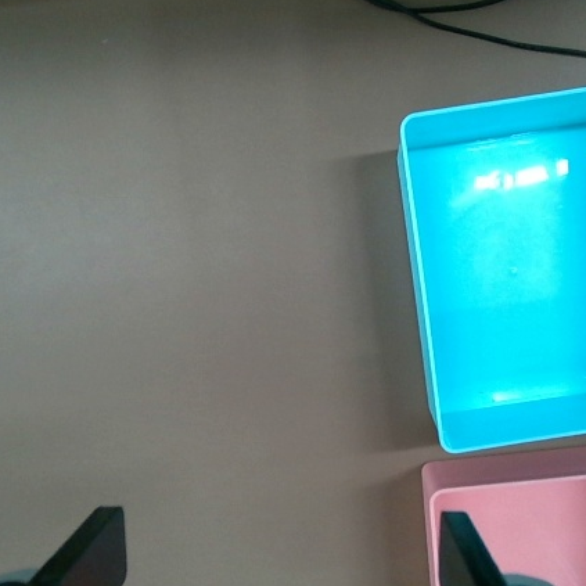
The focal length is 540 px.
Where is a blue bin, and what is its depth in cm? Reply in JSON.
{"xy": [538, 197], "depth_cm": 58.2}
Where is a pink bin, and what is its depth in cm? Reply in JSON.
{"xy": [575, 518], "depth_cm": 61.8}
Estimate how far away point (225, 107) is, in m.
0.572
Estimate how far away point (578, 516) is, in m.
0.618
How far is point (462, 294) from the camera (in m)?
0.593
